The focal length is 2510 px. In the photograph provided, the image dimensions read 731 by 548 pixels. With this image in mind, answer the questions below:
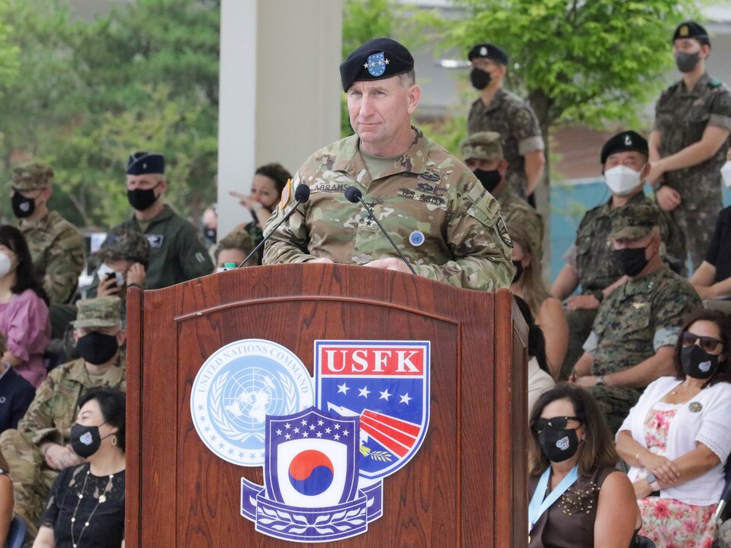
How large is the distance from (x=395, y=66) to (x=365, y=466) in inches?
50.5

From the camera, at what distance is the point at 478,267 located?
551 cm

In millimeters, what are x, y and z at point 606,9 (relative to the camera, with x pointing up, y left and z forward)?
(2914, -2656, 27687)

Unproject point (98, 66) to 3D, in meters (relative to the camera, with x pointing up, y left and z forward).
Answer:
(3.47, 4.47, 42.13)

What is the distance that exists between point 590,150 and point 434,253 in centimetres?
3464

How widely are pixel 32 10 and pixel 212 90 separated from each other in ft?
11.2

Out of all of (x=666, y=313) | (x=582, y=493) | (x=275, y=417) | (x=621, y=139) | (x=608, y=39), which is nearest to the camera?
(x=275, y=417)

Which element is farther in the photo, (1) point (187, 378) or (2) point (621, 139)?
(2) point (621, 139)

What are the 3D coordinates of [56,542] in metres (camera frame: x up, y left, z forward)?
(-1.03, 1.18, 9.63)

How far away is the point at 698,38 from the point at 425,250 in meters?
9.15

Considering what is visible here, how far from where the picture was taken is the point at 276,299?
4715mm

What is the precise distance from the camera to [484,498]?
4672 millimetres

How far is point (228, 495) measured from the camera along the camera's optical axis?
470cm

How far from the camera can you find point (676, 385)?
9.92m

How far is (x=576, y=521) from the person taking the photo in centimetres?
818

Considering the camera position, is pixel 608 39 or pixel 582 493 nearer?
pixel 582 493

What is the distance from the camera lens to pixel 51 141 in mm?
41688

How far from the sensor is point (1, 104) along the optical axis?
137ft

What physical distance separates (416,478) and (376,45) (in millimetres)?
1335

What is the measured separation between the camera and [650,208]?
12.1m

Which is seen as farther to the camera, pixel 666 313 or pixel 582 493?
pixel 666 313

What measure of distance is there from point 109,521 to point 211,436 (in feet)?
15.7

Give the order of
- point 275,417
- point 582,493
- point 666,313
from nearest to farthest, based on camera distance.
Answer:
point 275,417
point 582,493
point 666,313
